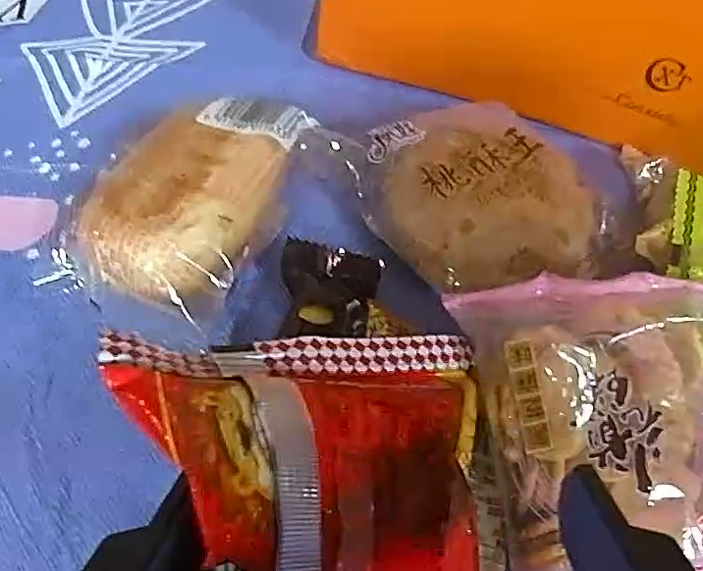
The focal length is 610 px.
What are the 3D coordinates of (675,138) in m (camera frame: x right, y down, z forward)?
(0.156, -0.074, 0.256)

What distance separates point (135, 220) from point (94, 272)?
2.3 cm

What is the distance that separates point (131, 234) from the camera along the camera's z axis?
17.1 cm

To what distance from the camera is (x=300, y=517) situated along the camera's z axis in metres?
0.098

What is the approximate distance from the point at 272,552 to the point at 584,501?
5.5cm

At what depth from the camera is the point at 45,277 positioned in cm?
19.7

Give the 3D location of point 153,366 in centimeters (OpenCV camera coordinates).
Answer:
(-3.3, 1.3, 9.5)

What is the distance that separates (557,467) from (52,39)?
320 millimetres

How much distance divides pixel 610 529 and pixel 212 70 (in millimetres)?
263

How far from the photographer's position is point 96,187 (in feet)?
0.595

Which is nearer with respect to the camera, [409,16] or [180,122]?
[180,122]

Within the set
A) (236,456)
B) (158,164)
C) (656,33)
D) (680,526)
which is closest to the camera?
(236,456)

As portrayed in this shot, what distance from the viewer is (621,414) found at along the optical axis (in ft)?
0.443

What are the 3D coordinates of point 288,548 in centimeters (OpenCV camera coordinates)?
(-1.1, 4.5, 9.5)

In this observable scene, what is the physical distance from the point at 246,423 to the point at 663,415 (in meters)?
0.102

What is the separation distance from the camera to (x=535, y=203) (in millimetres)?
205

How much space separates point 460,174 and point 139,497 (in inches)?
5.87

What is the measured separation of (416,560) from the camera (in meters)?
0.107

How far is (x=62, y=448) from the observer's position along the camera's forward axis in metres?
0.162

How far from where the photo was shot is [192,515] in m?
0.091

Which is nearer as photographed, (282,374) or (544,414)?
(282,374)

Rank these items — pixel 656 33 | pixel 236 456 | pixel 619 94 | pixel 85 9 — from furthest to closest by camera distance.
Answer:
pixel 85 9 → pixel 619 94 → pixel 656 33 → pixel 236 456

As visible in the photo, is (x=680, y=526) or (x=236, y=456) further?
(x=680, y=526)
